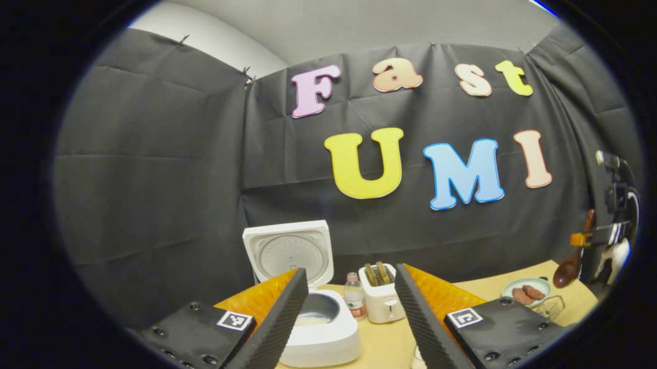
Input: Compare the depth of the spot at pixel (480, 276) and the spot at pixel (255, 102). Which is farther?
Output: the spot at pixel (255, 102)
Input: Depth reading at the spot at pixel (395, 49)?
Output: about 78.8 cm
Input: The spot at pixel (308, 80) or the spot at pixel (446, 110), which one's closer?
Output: the spot at pixel (446, 110)
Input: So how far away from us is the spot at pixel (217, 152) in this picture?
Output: about 89.4 cm
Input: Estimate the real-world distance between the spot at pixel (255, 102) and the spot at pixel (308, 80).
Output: about 36.1 cm
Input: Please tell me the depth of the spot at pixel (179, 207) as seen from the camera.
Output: about 66.9 cm
